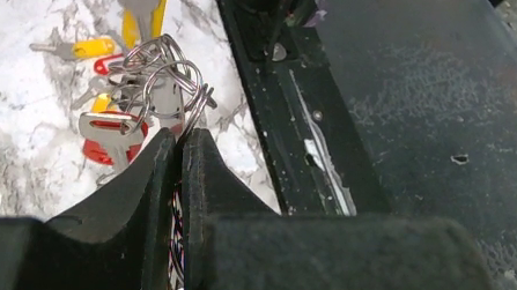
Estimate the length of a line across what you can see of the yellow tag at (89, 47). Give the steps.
Physical span ≈ 4.6 cm
Edge pixels: (73, 50), (114, 45)
Span in pixels = √((114 - 73)² + (50 - 45)²) = 41 px
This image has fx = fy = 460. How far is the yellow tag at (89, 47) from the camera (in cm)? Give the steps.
Distance = focal length · physical span / span in pixels = 460 · 4.6 / 41 = 51.6 cm
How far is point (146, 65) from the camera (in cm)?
18.9
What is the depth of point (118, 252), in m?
0.045
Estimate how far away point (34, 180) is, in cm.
41.4
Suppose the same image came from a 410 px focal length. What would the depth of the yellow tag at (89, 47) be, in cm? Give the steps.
Distance = focal length · physical span / span in pixels = 410 · 4.6 / 41 = 46.0 cm
